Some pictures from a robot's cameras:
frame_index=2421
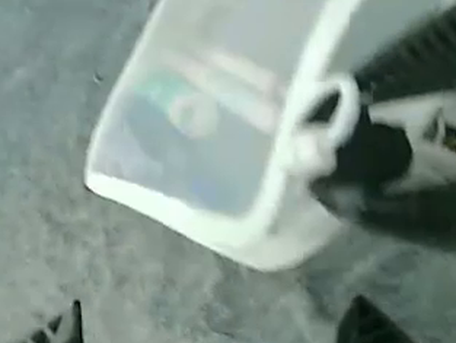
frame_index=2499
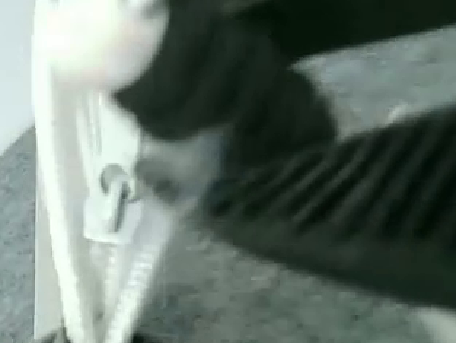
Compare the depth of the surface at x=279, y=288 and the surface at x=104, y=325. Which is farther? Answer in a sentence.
The surface at x=279, y=288 is more distant.
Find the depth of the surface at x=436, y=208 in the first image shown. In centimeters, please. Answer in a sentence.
It's 16.9 cm away.
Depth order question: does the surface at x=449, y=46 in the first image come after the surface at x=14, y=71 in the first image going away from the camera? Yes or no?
no
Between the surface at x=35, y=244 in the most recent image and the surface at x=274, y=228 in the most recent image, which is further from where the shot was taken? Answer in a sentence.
The surface at x=35, y=244 in the most recent image, it's more distant.
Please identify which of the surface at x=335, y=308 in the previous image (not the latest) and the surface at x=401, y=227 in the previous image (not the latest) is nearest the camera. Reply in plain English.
The surface at x=401, y=227 in the previous image (not the latest), it seems.
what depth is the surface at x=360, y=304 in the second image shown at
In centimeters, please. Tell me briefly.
24.4 cm or so.
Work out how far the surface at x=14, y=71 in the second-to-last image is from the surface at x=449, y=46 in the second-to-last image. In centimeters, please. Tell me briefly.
Just about 32.6 cm.
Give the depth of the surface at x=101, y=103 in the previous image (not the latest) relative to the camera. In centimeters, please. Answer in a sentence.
Its depth is about 38.6 cm.
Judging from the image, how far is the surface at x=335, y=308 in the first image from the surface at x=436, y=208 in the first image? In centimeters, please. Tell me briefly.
~13.3 cm
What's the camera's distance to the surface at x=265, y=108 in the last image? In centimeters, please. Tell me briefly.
9.2 cm from the camera.
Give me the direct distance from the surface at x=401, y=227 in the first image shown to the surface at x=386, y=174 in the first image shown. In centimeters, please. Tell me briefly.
Somewhere around 1.5 cm.
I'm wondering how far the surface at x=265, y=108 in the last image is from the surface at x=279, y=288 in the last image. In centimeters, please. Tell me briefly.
About 17.6 cm.
